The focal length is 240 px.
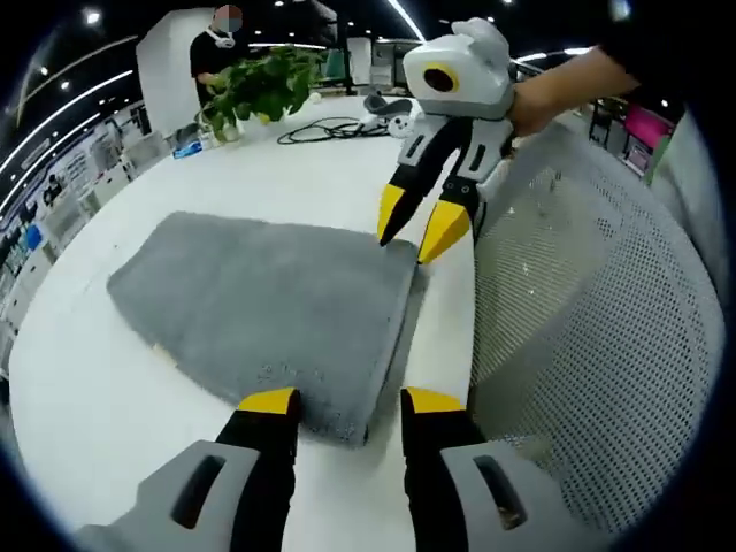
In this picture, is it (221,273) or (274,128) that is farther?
(274,128)

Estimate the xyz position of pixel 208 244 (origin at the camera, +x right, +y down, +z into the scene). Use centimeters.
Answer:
(-17.8, -4.2, 24.5)

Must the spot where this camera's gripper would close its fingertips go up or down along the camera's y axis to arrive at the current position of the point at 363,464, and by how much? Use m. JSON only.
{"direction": "down", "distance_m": 0.063}

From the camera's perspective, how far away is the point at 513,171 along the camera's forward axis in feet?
0.779

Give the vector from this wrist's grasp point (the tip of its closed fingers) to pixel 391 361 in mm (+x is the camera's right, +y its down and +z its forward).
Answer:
(25, 7, 39)

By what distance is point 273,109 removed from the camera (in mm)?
502

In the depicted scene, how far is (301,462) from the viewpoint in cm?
11.9

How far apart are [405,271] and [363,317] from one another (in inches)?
2.20

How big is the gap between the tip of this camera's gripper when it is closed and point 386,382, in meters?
0.043

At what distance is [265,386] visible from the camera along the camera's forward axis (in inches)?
5.45

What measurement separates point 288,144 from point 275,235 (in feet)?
1.390

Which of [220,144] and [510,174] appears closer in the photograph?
[510,174]

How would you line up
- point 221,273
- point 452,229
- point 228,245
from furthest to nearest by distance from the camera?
point 228,245 → point 221,273 → point 452,229

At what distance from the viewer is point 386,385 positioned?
155 mm

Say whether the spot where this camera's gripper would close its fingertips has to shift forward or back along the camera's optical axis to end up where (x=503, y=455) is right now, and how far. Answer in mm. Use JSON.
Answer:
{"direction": "back", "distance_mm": 75}

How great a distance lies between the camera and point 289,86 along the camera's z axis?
0.473 meters

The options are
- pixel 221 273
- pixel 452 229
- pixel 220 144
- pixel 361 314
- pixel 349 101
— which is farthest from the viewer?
pixel 349 101

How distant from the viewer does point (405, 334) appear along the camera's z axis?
0.596 feet

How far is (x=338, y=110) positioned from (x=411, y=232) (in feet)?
2.904

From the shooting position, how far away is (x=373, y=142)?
19.67 inches

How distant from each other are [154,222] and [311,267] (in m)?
0.381

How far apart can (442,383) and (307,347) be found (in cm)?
9.7

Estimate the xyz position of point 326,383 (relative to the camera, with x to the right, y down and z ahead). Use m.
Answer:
(-0.021, 0.064, 0.141)

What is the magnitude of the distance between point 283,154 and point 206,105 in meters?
0.422

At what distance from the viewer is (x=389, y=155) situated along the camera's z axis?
434 millimetres

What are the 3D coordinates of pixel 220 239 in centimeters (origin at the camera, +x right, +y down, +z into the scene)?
(-16.2, -4.7, 24.7)

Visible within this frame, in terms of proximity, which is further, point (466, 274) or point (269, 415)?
point (466, 274)
